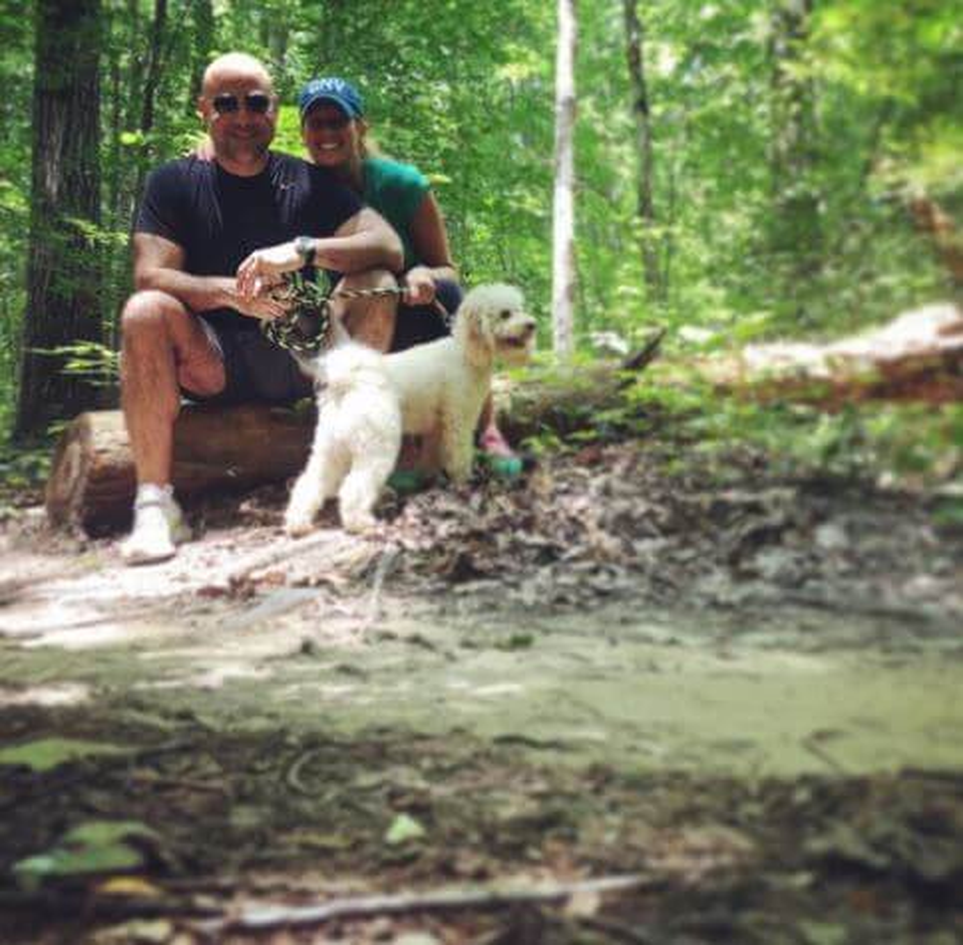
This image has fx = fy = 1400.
Range to the dog leash at 317,313? Say it as you would aloud. -> twelve feet
Compute the depth of the man at 205,289 in camera coordinates. Say it as you would aloud. -> twelve feet
Work out how far the man's sunglasses at 249,102 is from the white sneaker at 154,528. Say it as you would aloud. -> four feet
Would you say the spot at 796,788 is behind the white sneaker at 154,528, depth-wise, from the camera's view? -> no
How far into the scene is the fallen log at 273,440, counting from the camera? Say it as you would aloud. -> thirteen feet
please estimate depth for the man's sunglasses at 249,102
Say it as you would aloud. -> eleven feet
